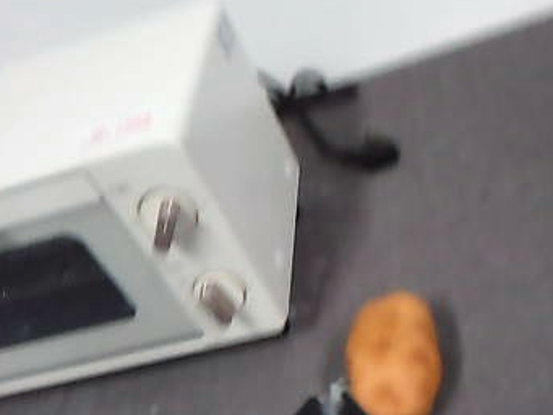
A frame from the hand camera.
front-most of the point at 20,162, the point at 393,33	The point at 20,162
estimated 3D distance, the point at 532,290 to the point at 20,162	353 mm
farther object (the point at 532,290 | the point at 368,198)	The point at 368,198
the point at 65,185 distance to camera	457 mm
